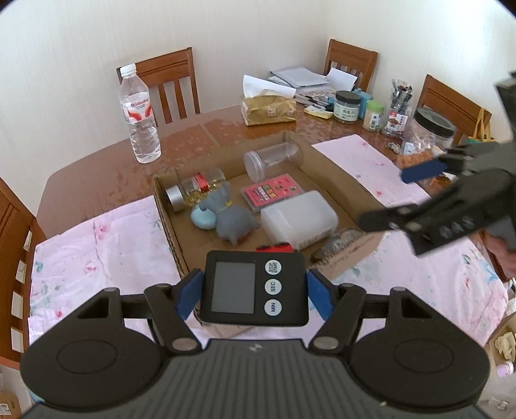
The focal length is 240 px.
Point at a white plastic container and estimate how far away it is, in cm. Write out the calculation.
Position in the image: (302, 220)
Endpoints: (268, 236), (330, 205)
Span in the image = √((330 − 268)² + (236 − 205)²) = 69 px
True span ≈ 8.9 cm
Distance = focal length × true span ÷ span in the image = 240 × 8.9 ÷ 69 = 31.0 cm
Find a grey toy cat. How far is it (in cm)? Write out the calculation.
Position in the image: (235, 221)
Endpoints: (210, 192), (244, 236)
Span in the image = √((244 − 210)² + (236 − 192)²) = 56 px
True span ≈ 6.8 cm
Distance = focal length × true span ÷ span in the image = 240 × 6.8 ÷ 56 = 29.1 cm
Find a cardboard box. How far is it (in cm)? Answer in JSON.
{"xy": [190, 243], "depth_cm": 32.2}
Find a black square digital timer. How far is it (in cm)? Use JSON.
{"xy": [248, 288], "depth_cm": 14.2}
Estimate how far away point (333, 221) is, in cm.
29.2
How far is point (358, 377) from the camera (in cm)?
4.4
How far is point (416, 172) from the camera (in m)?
0.21
